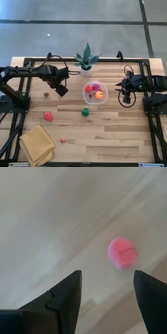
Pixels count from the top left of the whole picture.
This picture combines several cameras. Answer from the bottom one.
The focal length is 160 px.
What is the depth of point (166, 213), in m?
0.176
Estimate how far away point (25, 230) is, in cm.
18.6
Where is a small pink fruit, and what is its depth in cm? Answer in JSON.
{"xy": [122, 253], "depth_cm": 18.4}
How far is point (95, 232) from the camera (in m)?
0.187
